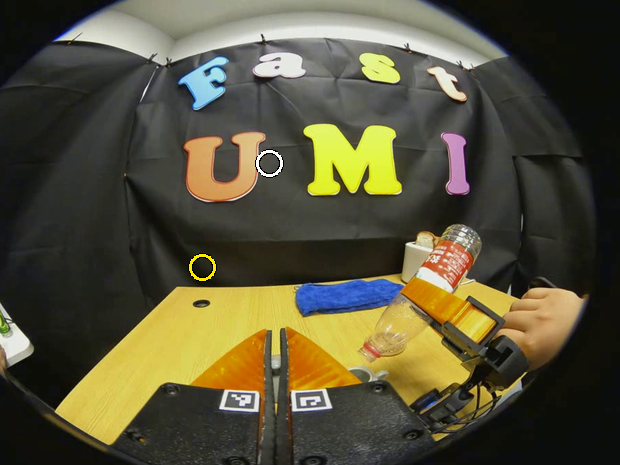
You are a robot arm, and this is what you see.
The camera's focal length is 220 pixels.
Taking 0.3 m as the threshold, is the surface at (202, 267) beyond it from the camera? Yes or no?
Yes.
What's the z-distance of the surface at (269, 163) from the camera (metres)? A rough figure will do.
0.71 m.
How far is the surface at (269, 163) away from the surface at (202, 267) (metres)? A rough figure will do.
0.48 m.
